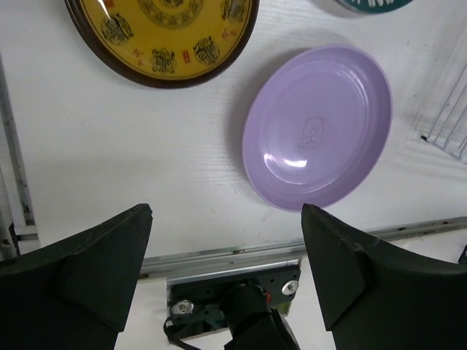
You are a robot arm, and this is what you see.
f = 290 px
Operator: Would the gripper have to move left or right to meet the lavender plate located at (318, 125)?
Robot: Right.
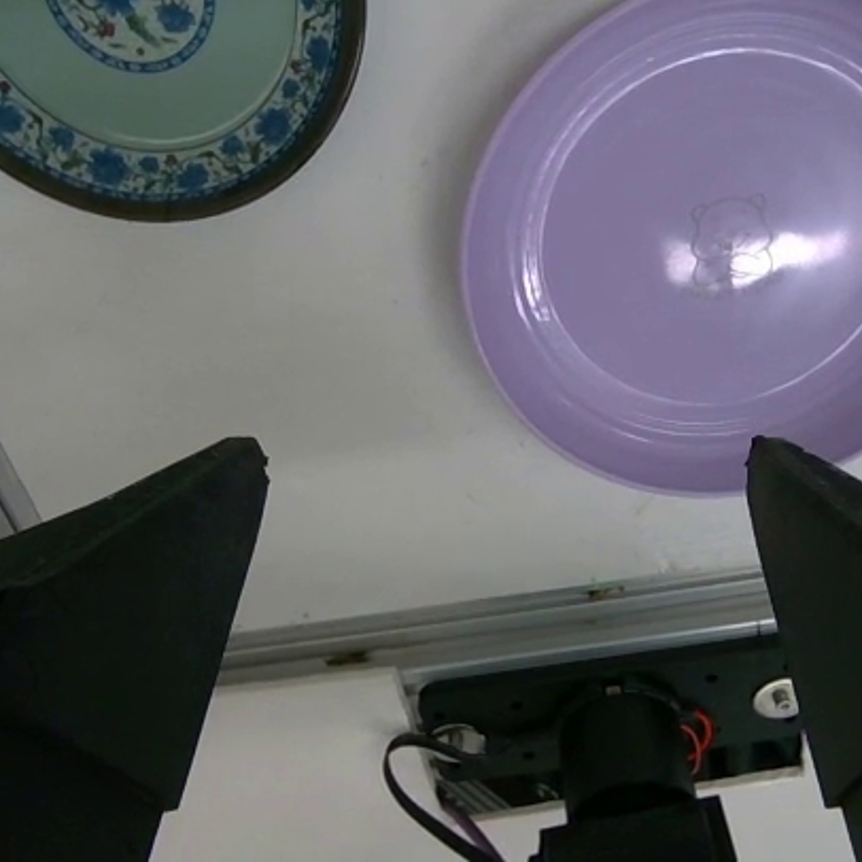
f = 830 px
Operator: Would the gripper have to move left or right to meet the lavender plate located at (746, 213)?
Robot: Right.
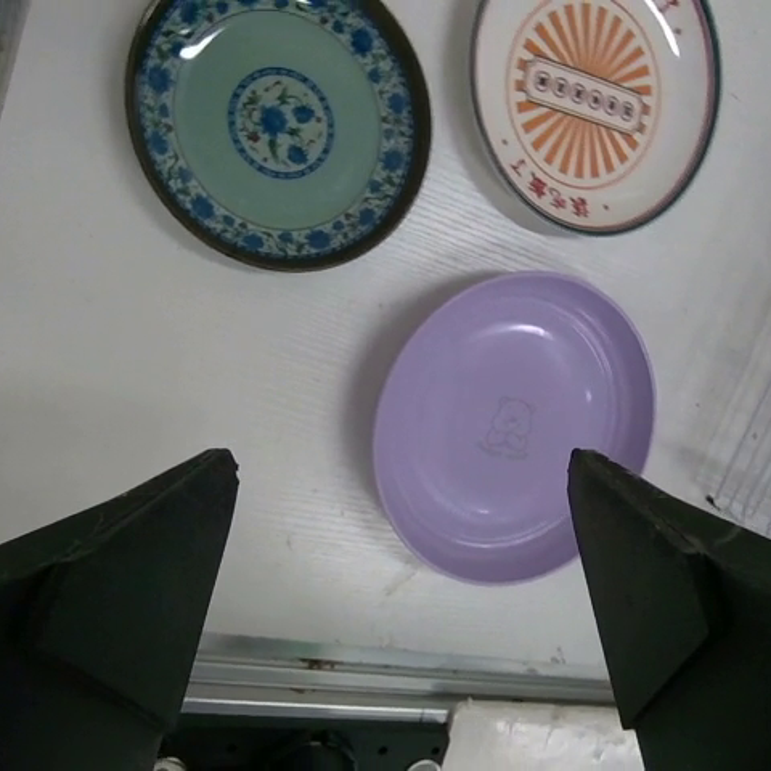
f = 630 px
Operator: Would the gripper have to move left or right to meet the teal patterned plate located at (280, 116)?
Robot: Left.
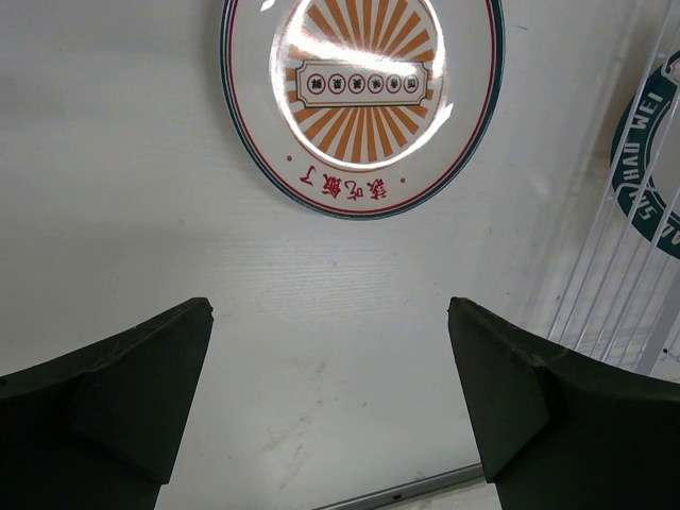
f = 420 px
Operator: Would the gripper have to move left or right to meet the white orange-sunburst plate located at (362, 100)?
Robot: Right.
